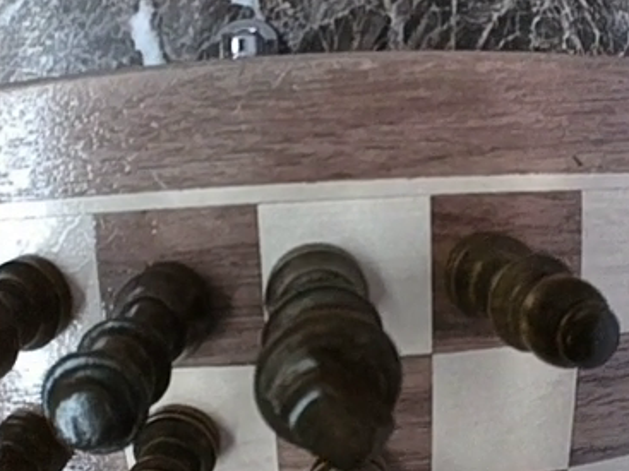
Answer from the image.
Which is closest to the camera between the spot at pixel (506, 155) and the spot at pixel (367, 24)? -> the spot at pixel (506, 155)
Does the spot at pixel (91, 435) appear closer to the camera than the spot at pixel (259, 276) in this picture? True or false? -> true
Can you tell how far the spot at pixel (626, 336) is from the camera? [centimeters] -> 10.9cm
